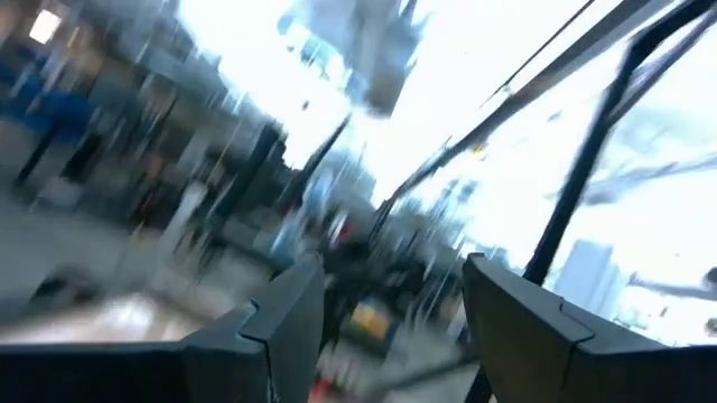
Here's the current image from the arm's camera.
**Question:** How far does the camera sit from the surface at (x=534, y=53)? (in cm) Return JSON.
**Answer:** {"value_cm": 240.3}

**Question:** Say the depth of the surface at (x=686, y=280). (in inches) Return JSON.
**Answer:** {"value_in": 102.0}

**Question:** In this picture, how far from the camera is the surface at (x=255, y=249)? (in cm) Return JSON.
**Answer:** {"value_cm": 115.2}

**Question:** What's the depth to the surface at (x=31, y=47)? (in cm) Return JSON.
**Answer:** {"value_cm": 416.4}

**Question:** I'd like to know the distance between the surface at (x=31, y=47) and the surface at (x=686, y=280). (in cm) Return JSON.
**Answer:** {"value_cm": 678.2}

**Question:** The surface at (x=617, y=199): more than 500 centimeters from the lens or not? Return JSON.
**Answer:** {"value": false}

